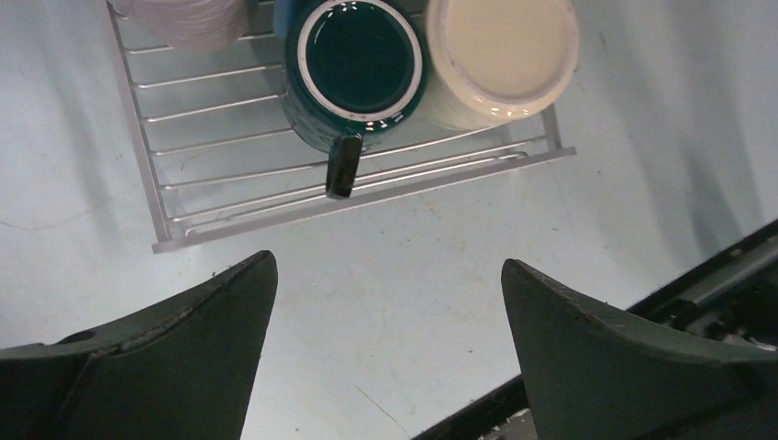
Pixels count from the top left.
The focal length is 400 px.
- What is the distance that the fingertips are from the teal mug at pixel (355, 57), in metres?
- 0.129 metres
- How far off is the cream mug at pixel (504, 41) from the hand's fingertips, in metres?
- 0.169 metres
